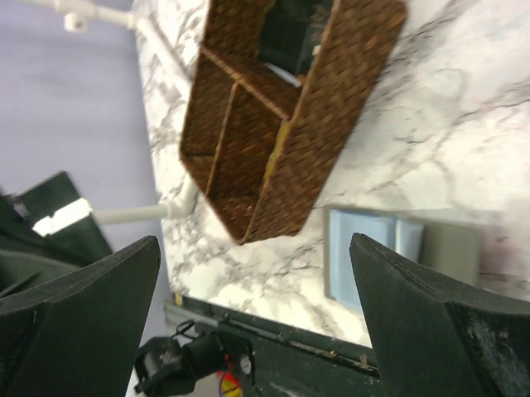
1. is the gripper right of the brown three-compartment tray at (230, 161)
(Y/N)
Y.
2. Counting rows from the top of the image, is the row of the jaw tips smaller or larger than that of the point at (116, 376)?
The row number is smaller for the jaw tips.
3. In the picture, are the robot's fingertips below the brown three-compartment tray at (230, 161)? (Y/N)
Y.
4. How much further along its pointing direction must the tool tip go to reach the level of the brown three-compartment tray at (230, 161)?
20.2 centimetres more.
